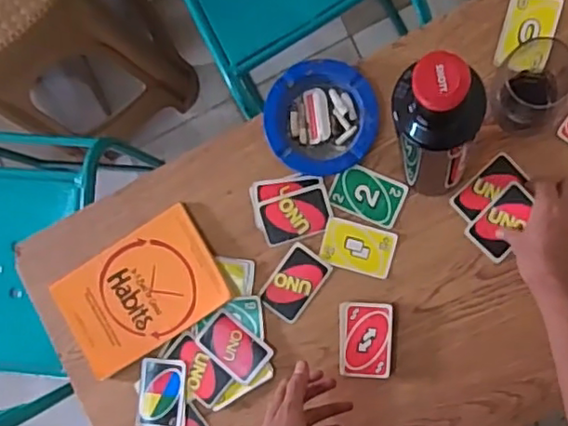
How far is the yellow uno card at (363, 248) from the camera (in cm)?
70.7
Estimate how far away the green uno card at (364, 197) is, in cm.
70.6
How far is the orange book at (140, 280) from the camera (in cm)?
72.1
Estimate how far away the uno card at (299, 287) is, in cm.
71.4
